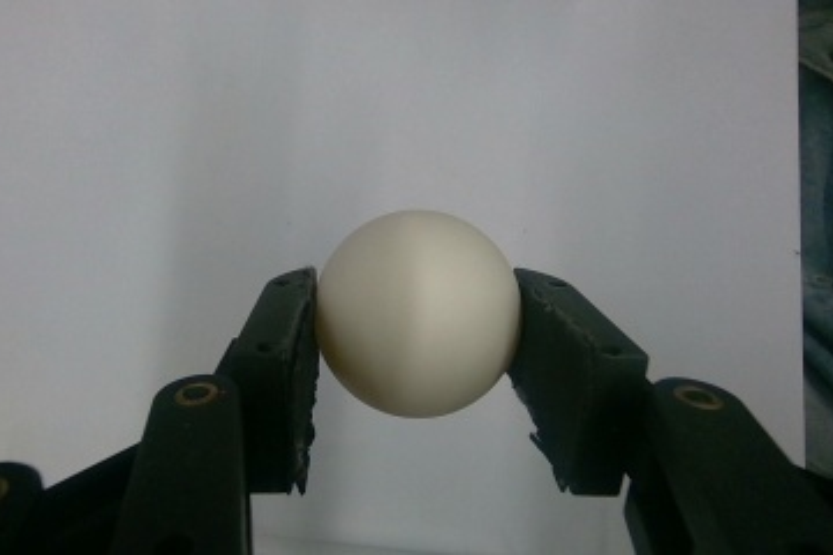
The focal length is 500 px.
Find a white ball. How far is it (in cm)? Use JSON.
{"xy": [419, 294], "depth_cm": 7.7}
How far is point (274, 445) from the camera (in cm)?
6.8
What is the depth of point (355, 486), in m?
0.265
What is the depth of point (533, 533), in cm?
25.0
